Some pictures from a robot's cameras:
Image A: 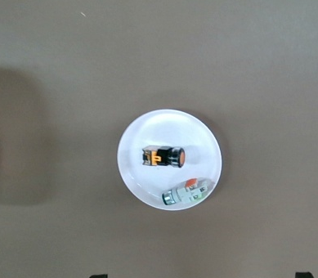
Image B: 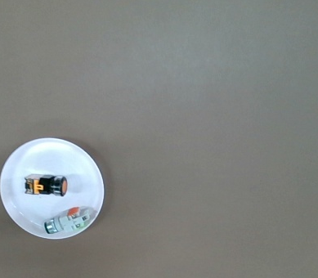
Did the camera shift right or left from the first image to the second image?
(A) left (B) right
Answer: (B) right
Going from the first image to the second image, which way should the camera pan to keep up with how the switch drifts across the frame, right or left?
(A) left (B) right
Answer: (A) left
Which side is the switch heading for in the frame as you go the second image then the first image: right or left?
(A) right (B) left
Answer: (A) right
